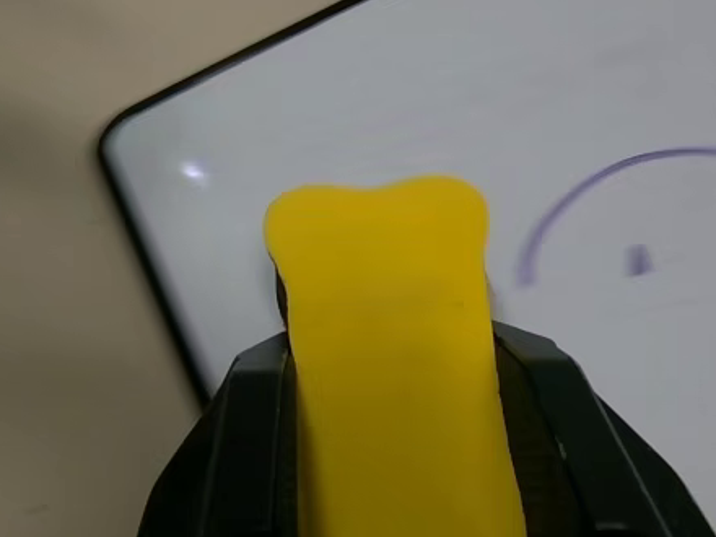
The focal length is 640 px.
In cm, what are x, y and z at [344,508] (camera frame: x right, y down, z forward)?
(-0.2, 2.9, 7.7)

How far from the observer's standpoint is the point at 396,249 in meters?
0.10

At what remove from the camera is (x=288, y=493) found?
6.7 centimetres

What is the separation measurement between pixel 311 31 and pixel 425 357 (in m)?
0.10

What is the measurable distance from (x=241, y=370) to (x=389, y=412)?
0.065 feet

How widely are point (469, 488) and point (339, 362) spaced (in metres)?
0.02

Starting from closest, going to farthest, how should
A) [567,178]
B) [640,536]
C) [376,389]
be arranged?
[640,536], [376,389], [567,178]

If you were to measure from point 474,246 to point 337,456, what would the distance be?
37 millimetres

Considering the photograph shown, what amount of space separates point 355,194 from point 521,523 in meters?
0.05

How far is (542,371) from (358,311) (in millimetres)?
26

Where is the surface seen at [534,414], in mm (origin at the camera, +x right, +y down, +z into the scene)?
(20, 17, 74)

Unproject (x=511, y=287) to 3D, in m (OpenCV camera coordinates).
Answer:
(0.026, 0.003, 0.112)

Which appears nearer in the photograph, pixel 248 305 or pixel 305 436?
pixel 305 436

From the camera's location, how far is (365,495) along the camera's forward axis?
7.8 cm

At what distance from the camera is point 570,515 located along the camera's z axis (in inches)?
2.49

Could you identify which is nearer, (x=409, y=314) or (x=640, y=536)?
(x=640, y=536)

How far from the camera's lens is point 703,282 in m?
0.11

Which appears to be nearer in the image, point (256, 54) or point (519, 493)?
point (519, 493)

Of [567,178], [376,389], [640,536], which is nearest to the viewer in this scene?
[640,536]

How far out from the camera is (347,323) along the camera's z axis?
0.294 feet

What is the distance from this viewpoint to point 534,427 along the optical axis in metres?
0.07

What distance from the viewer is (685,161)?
117 mm

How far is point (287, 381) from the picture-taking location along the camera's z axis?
8.1 cm
